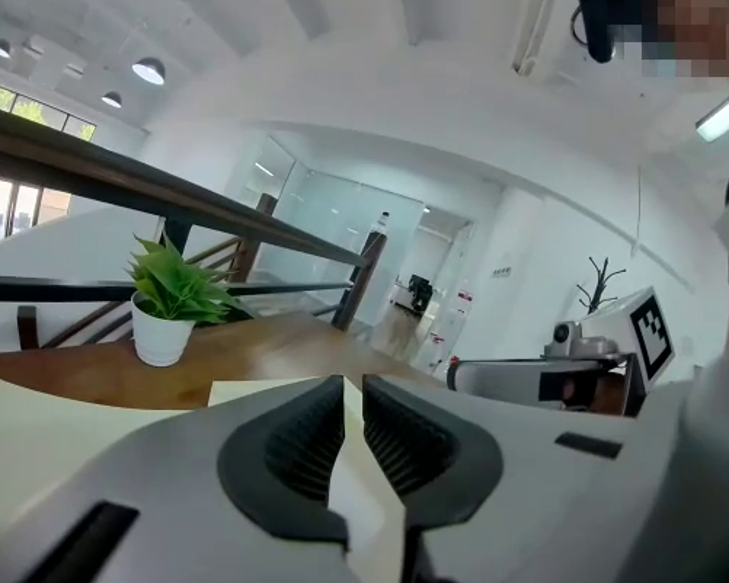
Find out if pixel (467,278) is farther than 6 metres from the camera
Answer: no
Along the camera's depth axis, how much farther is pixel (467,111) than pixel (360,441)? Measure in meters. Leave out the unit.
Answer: 1.25
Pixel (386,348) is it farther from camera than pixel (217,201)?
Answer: yes
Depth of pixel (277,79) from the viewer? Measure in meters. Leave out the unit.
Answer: 2.05
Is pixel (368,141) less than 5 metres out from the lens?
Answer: yes
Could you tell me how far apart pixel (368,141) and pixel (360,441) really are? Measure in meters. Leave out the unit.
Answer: 2.42
